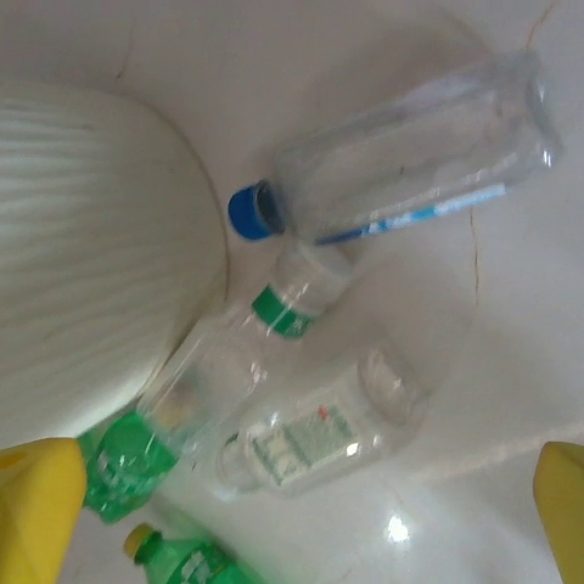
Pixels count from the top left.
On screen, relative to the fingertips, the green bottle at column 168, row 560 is lower.
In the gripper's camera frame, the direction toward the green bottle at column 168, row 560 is down.
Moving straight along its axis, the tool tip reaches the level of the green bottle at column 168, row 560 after 7 inches.
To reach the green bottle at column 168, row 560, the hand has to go left.
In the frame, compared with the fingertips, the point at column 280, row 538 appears lower.
